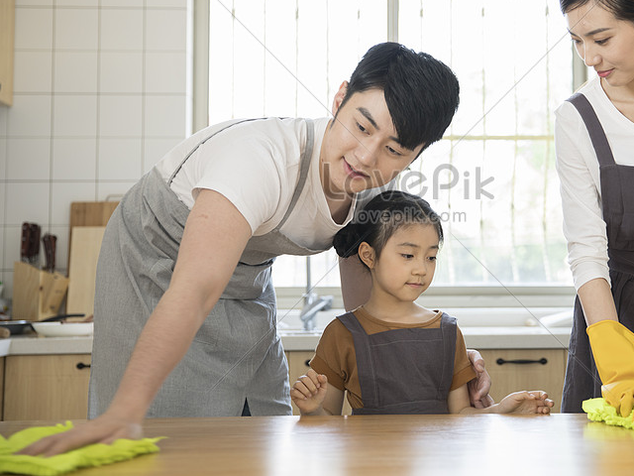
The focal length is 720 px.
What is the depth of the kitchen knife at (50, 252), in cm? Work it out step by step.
Edges: (49, 233), (49, 271)
True span across the view ≈ 12.2 cm
Span in the image = 271 − 233 = 38 px
Distance = focal length × true span ÷ span in the image = 720 × 12.2 ÷ 38 = 231.2 cm
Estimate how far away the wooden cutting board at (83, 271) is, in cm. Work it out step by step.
Edges: (88, 226), (76, 313)
True span across the view ≈ 27.6 cm
Span in the image = √((88 − 76)² + (313 − 226)²) = 88 px
Distance = focal length × true span ÷ span in the image = 720 × 27.6 ÷ 88 = 225.8 cm
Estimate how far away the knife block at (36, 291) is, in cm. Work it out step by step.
Edges: (31, 264), (31, 321)
True span across the view ≈ 17.5 cm
Span in the image = 321 − 264 = 57 px
Distance = focal length × true span ÷ span in the image = 720 × 17.5 ÷ 57 = 221.1 cm
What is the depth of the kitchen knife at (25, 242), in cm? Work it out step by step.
Edges: (26, 221), (24, 262)
True span across the view ≈ 12.7 cm
Span in the image = √((26 − 24)² + (262 − 221)²) = 41 px
Distance = focal length × true span ÷ span in the image = 720 × 12.7 ÷ 41 = 223.0 cm
